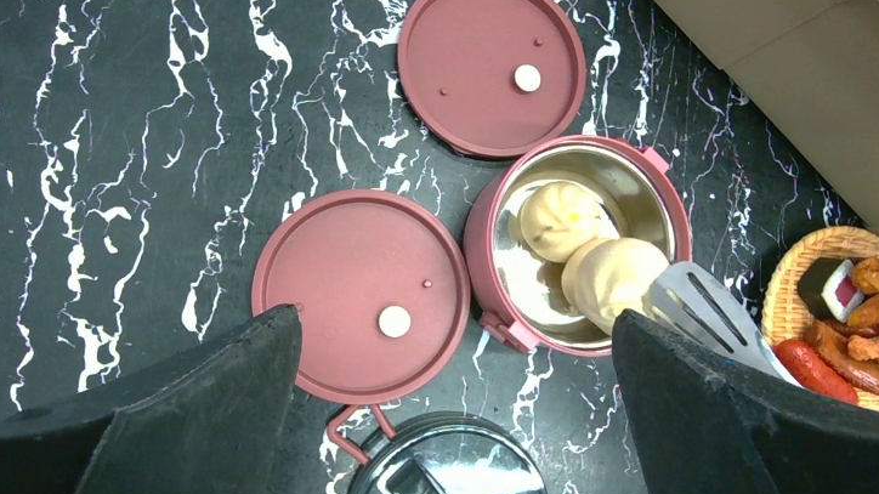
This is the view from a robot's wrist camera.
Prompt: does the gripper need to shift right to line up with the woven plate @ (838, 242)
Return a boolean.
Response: true

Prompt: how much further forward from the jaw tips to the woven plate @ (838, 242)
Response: 21.1 cm

